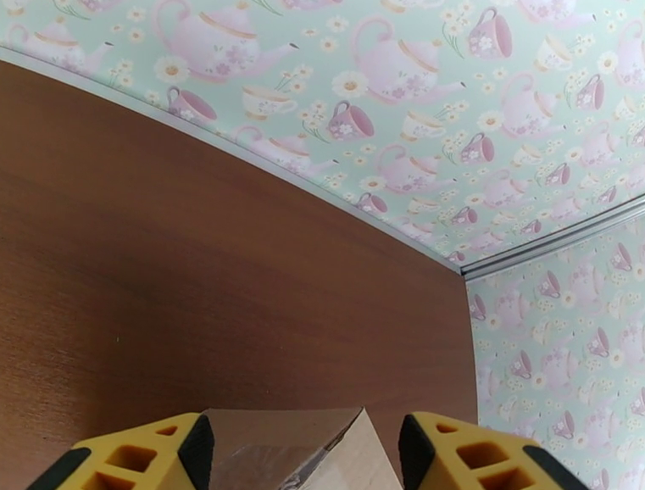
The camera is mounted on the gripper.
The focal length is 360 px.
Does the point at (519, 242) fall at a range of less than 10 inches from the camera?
no
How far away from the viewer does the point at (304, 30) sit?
around 28.8 centimetres
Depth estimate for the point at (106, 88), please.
around 29.8 centimetres
